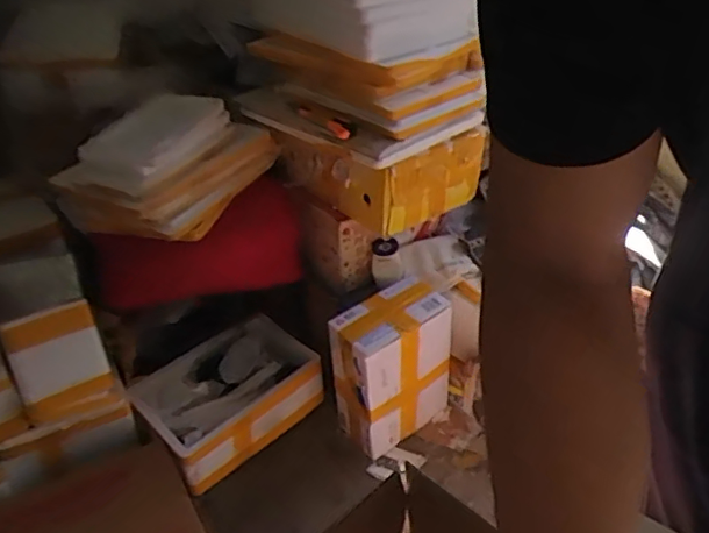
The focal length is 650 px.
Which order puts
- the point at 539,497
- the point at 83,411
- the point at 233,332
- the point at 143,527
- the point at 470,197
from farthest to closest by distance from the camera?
the point at 233,332, the point at 470,197, the point at 83,411, the point at 143,527, the point at 539,497

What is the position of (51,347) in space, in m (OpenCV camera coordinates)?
(-0.496, 0.132, 1.071)

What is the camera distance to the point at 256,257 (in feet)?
4.028

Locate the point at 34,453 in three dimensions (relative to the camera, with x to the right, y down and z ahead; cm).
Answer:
(-53.8, 31.4, 109.8)

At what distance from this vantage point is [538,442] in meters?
0.297

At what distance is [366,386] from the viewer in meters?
1.141

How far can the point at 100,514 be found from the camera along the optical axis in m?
1.021

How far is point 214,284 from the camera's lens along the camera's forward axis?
1.192m

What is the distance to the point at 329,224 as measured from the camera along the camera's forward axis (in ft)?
4.084

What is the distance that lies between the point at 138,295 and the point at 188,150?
10.66 inches

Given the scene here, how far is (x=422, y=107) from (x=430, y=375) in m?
0.494

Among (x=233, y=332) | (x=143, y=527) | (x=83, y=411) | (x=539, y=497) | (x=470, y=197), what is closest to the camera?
(x=539, y=497)

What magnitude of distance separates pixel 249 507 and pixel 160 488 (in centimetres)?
19.0

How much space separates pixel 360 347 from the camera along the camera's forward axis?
110.9 cm

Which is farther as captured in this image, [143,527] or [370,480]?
[370,480]

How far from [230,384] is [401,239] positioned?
446 mm

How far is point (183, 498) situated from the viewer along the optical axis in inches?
42.04

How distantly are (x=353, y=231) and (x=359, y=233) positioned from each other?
17mm

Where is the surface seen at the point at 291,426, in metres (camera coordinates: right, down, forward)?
(-0.129, 0.327, 1.335)

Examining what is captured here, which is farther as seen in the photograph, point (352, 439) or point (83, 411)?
point (352, 439)

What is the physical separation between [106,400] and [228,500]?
0.936ft

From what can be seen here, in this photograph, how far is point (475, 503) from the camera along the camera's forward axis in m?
1.185

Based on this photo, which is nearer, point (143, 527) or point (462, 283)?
point (143, 527)
